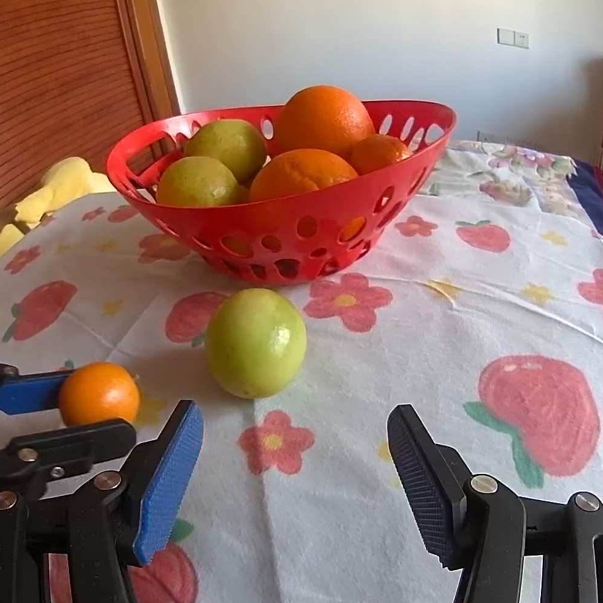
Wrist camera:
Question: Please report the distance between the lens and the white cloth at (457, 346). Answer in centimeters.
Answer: 20.1cm

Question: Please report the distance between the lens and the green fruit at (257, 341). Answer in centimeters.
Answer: 16.7cm

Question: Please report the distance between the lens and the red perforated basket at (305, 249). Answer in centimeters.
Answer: 20.4cm

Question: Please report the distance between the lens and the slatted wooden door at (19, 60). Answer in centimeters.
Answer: 59.8cm

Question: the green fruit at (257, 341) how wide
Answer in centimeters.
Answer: 4.9cm

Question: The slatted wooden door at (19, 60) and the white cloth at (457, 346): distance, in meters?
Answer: 1.115m

